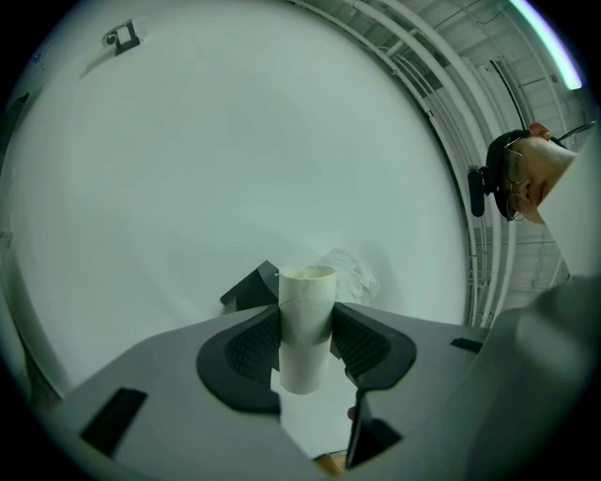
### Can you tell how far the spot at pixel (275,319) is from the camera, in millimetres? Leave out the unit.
82

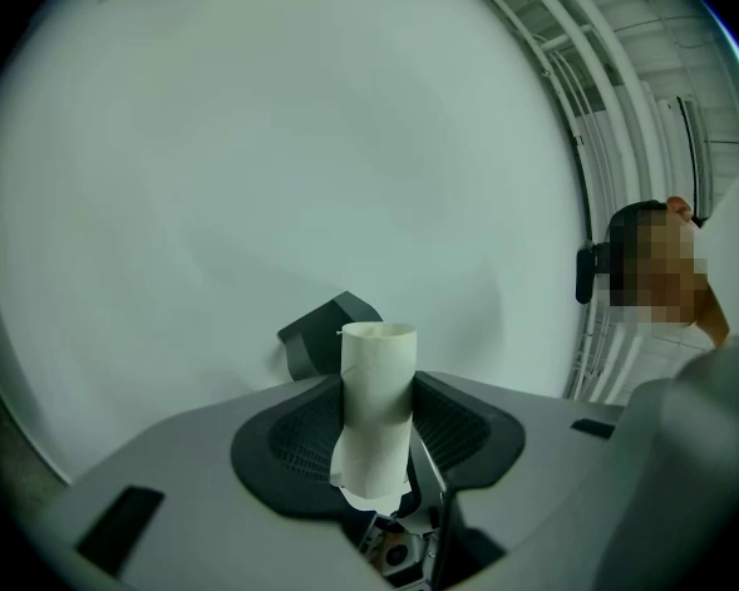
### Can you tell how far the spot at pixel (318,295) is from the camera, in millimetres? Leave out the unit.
213

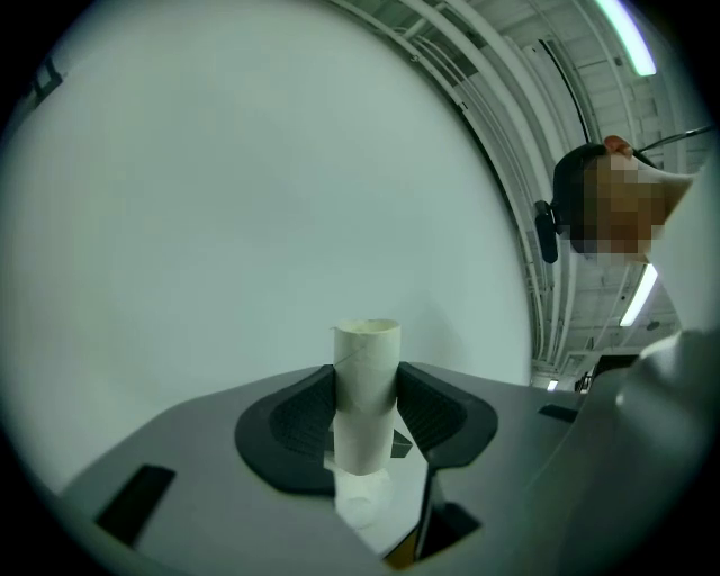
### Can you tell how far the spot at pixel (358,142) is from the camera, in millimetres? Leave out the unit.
252

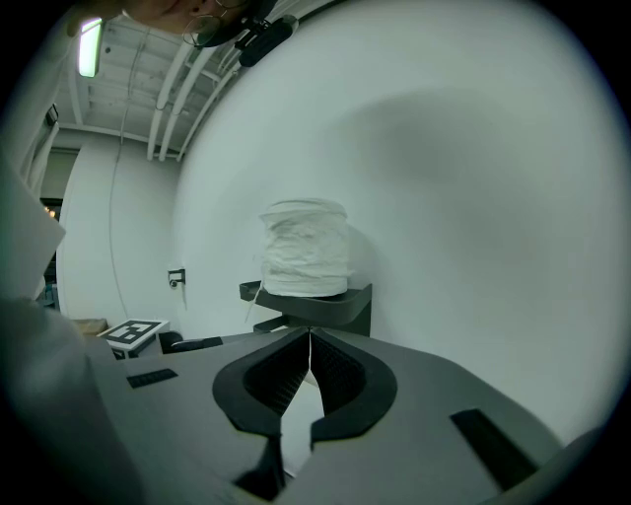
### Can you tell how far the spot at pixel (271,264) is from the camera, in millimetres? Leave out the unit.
148

